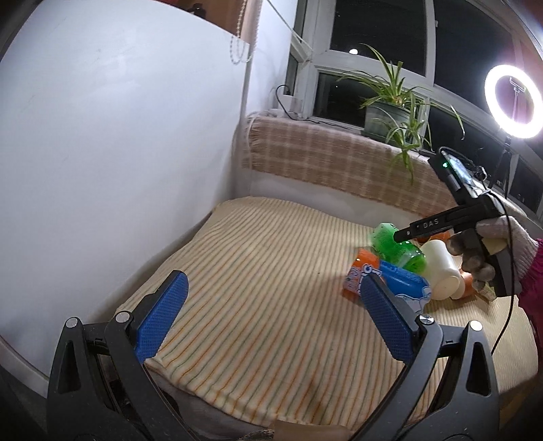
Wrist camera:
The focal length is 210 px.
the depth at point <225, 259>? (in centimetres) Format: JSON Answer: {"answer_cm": 30.9}
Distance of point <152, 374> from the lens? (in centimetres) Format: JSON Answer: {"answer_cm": 14.1}
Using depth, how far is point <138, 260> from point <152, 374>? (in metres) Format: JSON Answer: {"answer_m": 0.199}
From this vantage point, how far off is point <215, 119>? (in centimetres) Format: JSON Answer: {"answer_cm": 39.4}
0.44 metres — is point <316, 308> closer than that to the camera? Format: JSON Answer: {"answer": true}
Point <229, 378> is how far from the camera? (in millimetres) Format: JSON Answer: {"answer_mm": 155}
